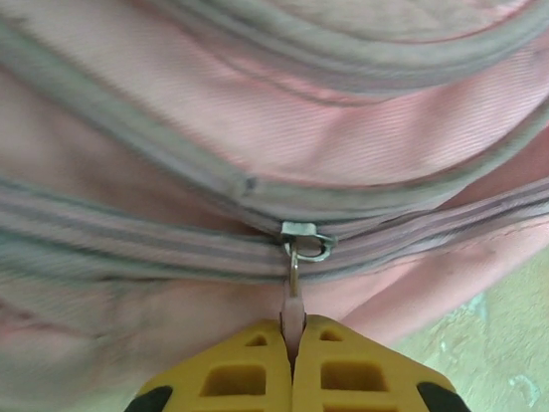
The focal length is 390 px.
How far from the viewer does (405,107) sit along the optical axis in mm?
93

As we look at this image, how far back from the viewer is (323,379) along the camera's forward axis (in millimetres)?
72

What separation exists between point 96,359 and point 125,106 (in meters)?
0.071

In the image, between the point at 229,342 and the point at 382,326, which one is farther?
the point at 382,326

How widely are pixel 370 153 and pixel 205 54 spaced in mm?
44

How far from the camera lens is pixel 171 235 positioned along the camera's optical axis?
9.9 cm

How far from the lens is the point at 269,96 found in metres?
0.085

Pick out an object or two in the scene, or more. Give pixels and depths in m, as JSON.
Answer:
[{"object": "metal zip slider", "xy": [304, 236], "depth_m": 0.096}, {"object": "bag", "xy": [272, 129], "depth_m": 0.086}]

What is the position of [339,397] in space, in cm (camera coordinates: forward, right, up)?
(6.1, 1.0, -3.0)

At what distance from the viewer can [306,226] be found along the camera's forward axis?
9.6 centimetres

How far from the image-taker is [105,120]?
8.3 centimetres

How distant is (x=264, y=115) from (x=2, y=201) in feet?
0.214

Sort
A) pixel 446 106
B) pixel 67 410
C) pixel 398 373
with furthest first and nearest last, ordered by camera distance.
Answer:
pixel 67 410
pixel 446 106
pixel 398 373

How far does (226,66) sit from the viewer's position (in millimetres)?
82

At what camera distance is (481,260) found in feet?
0.413

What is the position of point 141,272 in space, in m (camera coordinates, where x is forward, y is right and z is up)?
(0.104, -0.035, -0.017)

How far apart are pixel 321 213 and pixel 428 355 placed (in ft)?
0.280

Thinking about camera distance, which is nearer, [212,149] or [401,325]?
[212,149]
